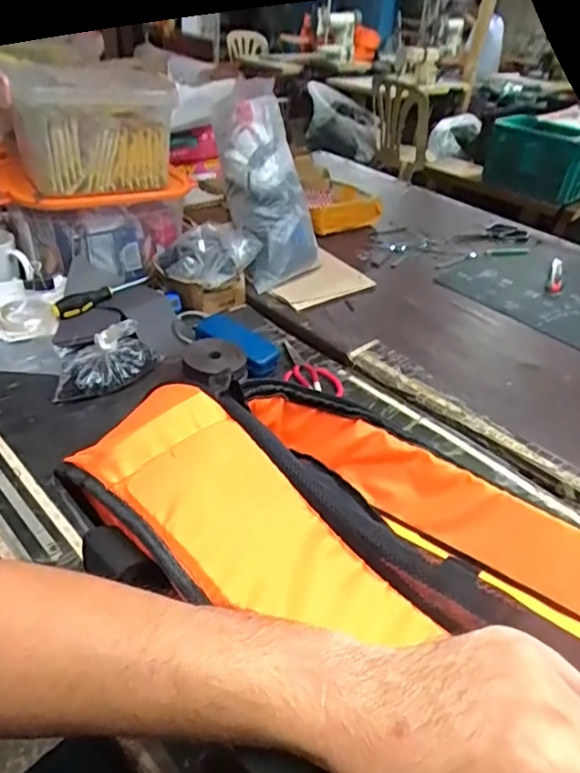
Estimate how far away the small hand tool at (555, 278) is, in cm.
131.0
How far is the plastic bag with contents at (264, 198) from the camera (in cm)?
112.7
